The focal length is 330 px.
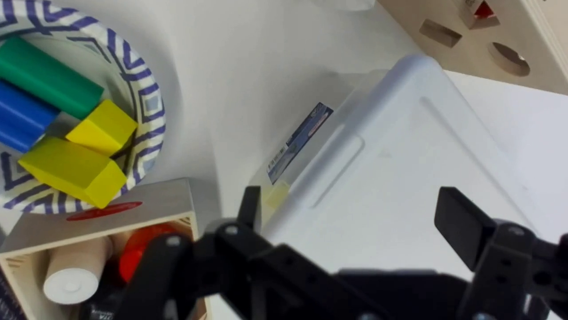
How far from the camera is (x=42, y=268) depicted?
0.824 feet

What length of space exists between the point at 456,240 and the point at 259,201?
0.088 metres

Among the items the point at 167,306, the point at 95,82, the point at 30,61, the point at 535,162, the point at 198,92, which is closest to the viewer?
the point at 167,306

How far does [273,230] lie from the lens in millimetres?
250

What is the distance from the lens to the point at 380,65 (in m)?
0.338

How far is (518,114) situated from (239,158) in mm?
383

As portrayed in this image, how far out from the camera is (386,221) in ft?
0.909

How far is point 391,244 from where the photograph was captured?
29.0 cm

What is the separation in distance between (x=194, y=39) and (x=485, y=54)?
247 millimetres

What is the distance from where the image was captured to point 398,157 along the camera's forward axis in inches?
9.98

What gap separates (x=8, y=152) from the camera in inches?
9.03

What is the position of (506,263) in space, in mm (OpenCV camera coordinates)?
(62, 29, 92)

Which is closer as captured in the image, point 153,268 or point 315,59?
point 153,268

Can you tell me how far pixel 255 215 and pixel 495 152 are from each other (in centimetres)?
24.7

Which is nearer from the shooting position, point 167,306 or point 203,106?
point 167,306

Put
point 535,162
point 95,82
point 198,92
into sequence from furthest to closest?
point 535,162 > point 198,92 > point 95,82

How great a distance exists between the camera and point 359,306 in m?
0.073

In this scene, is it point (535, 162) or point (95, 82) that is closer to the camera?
point (95, 82)

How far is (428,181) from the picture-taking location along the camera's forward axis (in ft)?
0.897

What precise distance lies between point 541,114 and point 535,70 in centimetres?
26.0

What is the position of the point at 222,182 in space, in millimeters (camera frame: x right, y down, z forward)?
(-66, 21, 330)

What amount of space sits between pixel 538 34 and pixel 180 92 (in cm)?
26.7

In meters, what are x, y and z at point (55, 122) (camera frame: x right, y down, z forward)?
(-0.177, -0.030, 0.249)
